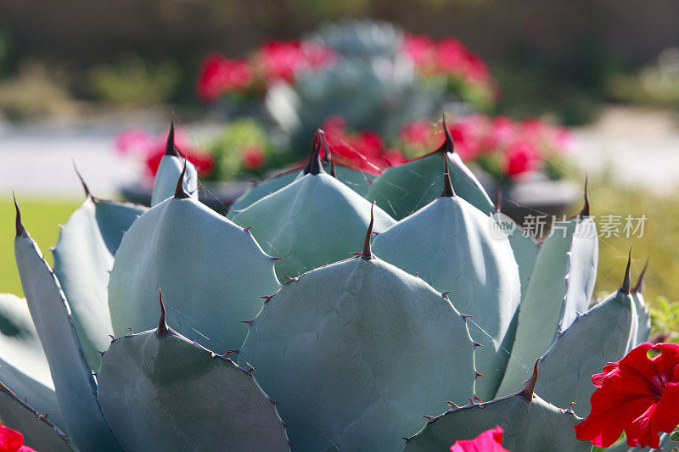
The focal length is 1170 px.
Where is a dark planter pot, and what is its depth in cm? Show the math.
Pixel: (511, 194)
Edges: (124, 194), (579, 194)
Size in pixels = 579 - 124 = 455 px
True size: about 82.2 cm
Depth = focal length * true size / size in pixels = 1170 * 82.2 / 455 = 211.4 cm
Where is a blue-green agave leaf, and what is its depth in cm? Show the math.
Pixel: (62, 347)
Edges: (18, 208), (98, 449)
Size in pixels = sqrt((98 - 18)^2 + (449 - 208)^2) = 254 px
True size: about 22.3 cm
Depth = focal length * true size / size in pixels = 1170 * 22.3 / 254 = 102.7 cm
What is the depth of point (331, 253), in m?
1.03
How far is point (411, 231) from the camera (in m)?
1.02
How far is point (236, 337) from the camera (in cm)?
102.4
